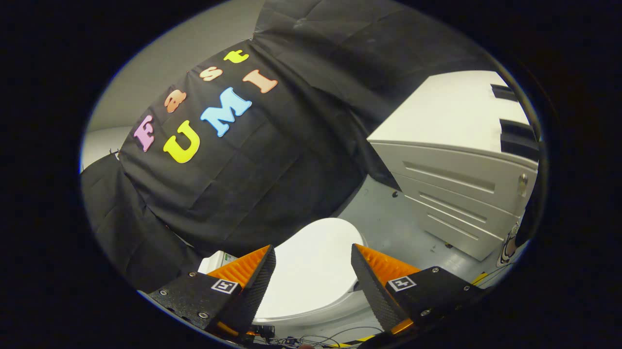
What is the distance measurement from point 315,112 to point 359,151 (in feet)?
1.657

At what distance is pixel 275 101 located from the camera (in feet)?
3.510

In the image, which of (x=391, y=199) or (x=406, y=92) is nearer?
(x=406, y=92)

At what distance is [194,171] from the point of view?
952mm

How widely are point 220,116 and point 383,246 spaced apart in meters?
1.459

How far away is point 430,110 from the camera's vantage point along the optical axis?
26.3 centimetres

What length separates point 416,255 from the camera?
535 mm

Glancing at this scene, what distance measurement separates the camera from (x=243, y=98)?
1018 millimetres

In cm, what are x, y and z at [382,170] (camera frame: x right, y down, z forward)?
(57.7, -4.1, 120.8)

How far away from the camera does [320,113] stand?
3.737 feet

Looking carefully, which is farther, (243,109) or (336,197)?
(336,197)

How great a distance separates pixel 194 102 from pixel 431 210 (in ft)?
5.400

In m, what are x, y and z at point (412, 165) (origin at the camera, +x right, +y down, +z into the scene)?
(0.233, -0.026, 0.314)

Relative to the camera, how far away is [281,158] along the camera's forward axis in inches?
44.44

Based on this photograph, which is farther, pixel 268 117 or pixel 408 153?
pixel 268 117

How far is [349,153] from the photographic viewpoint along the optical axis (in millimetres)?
1291

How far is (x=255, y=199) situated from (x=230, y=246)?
508mm
